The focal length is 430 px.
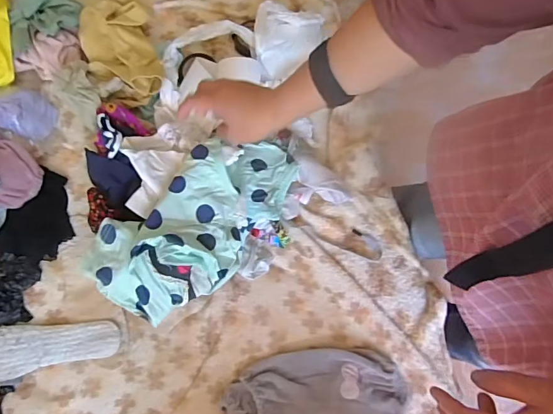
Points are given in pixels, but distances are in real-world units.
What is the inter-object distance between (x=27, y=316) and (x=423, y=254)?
0.648 m

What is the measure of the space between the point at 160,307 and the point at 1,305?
0.924ft

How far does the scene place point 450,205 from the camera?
592 mm

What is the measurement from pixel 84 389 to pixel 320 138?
545mm

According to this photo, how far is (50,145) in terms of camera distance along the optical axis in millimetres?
680

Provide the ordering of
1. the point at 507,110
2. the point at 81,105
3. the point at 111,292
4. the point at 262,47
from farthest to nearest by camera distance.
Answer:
1. the point at 262,47
2. the point at 81,105
3. the point at 111,292
4. the point at 507,110

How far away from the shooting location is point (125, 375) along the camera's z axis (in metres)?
0.638

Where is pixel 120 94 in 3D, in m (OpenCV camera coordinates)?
(-0.252, -0.182, 0.668)

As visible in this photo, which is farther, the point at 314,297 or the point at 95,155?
the point at 314,297

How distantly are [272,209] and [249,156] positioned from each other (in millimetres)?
92

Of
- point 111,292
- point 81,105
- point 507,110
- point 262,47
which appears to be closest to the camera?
point 507,110

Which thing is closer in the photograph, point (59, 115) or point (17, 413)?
point (17, 413)

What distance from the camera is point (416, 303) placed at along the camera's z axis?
71.6 centimetres

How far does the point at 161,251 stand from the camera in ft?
1.798

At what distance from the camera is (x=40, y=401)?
0.618 metres

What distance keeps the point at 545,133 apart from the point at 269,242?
0.390m

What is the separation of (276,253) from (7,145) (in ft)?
1.561

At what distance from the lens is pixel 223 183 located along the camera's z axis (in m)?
0.609

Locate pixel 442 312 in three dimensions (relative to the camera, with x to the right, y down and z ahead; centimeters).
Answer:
(25.3, 16.4, 71.7)

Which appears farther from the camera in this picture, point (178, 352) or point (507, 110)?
point (178, 352)

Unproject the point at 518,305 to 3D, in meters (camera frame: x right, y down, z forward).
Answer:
(0.271, 0.113, 0.541)

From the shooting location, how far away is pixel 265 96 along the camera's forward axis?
20.29 inches

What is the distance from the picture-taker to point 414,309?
2.340ft
